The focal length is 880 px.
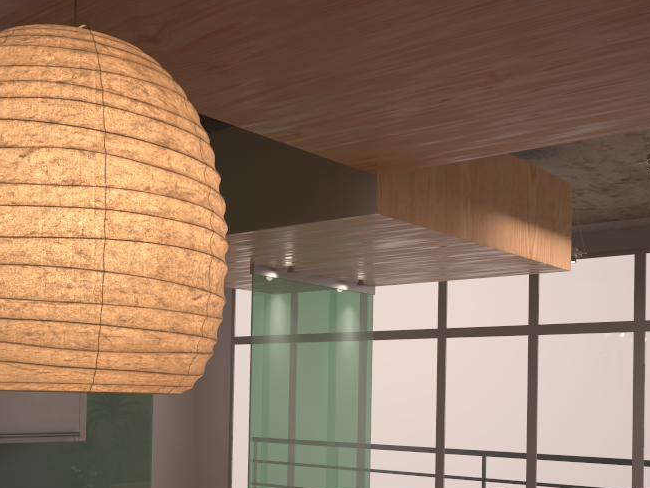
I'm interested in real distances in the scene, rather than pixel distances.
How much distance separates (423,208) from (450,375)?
4676 mm

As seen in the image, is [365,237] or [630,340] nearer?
[365,237]

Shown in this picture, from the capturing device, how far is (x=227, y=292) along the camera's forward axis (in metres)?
11.1

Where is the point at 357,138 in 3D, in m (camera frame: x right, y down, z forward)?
(0.13, -0.41, 3.61)

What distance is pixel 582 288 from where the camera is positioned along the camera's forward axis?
26.5 ft

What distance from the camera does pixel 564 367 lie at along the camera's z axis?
807 cm

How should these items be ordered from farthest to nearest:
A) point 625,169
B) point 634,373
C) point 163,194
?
1. point 634,373
2. point 625,169
3. point 163,194

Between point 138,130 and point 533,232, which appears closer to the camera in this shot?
point 138,130

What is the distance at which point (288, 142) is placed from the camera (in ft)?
12.1

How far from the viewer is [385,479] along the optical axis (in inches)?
360

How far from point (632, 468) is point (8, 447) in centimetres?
543

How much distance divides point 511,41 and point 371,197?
162 centimetres

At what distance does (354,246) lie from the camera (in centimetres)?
505

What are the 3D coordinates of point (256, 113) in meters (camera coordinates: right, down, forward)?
(-0.25, -0.47, 3.34)

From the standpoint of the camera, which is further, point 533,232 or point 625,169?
point 625,169

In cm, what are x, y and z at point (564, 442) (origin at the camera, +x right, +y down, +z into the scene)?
(222, 182, 794)

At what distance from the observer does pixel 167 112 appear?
109 centimetres

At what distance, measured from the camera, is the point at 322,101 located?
319 cm

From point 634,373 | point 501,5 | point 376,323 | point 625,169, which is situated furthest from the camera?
point 376,323

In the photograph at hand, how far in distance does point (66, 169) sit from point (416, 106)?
2344 millimetres

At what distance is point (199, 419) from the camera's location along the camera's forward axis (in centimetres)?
1110

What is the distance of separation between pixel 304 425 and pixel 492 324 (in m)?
3.20

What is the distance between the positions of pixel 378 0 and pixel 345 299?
421 centimetres
